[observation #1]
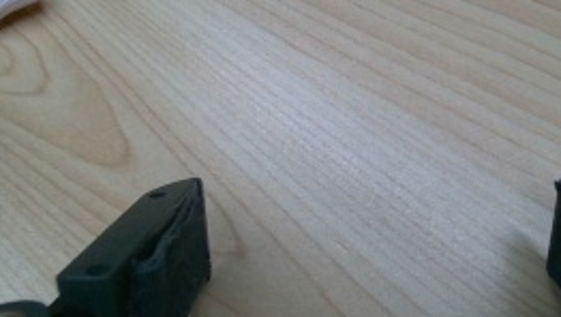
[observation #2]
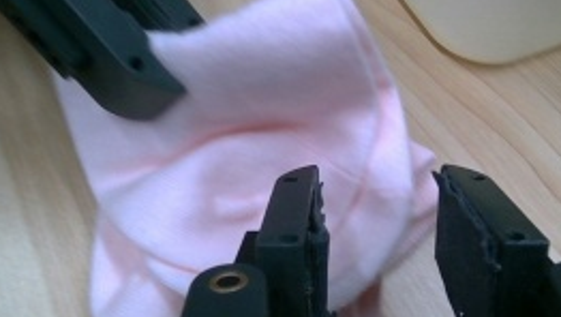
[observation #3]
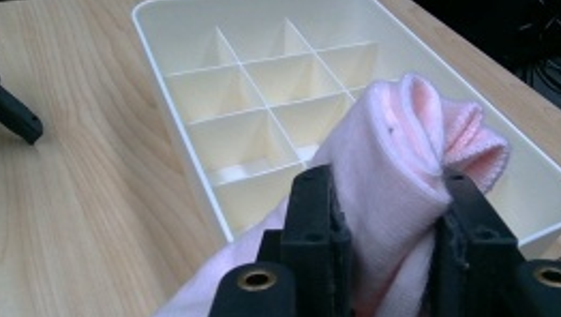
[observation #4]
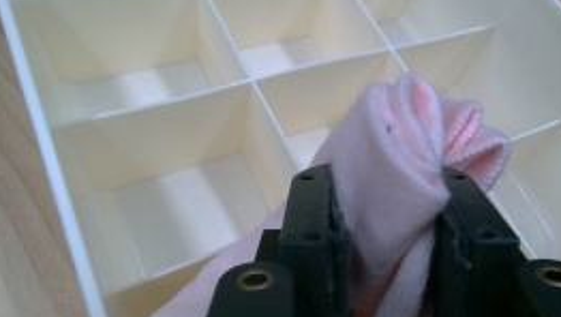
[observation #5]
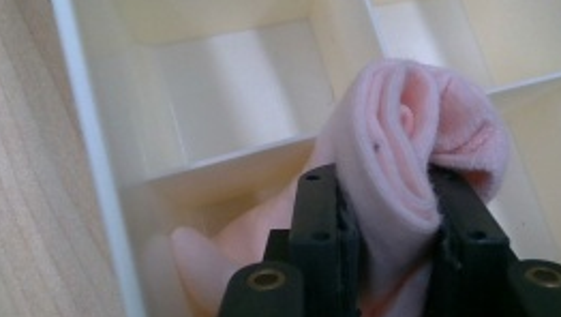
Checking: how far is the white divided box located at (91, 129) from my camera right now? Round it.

8 centimeters

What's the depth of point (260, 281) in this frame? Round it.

7 centimeters

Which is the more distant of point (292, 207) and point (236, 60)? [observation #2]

Point (236, 60)

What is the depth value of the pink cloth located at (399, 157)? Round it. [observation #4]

8 centimeters

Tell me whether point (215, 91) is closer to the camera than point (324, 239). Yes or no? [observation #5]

No

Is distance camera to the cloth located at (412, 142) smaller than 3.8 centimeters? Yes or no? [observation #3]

No

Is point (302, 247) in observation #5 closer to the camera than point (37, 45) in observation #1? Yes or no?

Yes

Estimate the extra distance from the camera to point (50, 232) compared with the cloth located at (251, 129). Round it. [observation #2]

3 centimeters

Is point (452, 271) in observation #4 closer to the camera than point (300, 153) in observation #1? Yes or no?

Yes

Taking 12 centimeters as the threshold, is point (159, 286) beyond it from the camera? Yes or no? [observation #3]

Yes

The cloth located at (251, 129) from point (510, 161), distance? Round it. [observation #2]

10 centimeters

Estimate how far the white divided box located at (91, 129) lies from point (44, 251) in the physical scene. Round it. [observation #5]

9 centimeters

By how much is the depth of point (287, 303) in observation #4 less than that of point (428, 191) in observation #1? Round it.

5 centimeters

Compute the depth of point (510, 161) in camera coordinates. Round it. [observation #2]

15 centimeters

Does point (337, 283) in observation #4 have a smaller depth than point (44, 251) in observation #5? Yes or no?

Yes

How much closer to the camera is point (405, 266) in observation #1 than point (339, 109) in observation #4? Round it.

12 centimeters

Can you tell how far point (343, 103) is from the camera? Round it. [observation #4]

21 centimeters

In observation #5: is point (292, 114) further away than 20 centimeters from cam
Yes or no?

No

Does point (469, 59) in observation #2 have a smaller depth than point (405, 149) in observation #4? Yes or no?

No

